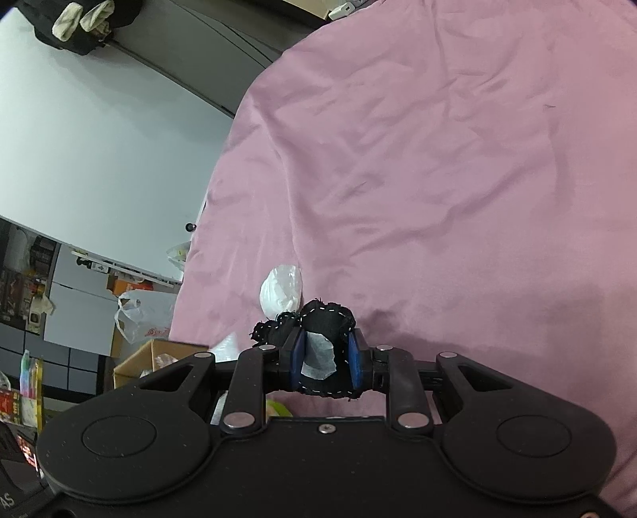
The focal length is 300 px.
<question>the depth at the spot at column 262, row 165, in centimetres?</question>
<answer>34.7</answer>
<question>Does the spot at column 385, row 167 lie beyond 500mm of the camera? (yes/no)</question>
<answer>no</answer>
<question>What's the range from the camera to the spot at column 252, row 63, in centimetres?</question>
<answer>102.3</answer>
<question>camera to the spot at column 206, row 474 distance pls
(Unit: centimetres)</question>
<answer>3.9</answer>
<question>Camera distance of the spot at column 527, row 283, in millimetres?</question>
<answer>137</answer>
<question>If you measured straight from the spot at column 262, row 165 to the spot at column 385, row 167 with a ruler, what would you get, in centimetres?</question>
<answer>17.8</answer>
